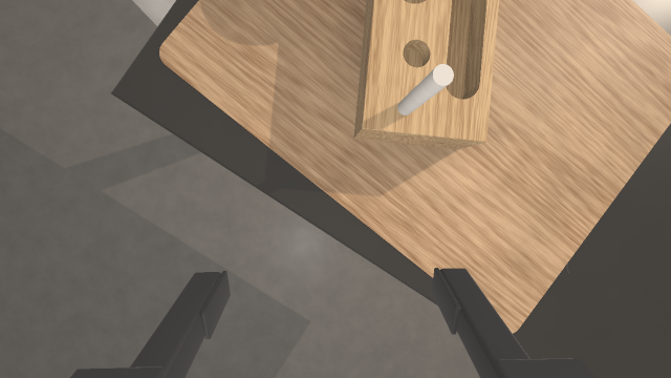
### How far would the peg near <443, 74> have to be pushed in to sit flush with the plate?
2.4 inches

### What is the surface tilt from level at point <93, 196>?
0°

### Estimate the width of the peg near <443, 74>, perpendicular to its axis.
0.4 inches

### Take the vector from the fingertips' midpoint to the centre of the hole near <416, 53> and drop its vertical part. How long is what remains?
5.7 inches

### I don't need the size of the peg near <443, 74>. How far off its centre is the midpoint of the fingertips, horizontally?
4.3 inches

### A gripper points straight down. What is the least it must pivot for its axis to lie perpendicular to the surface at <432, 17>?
0°

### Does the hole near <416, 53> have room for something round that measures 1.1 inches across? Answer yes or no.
no

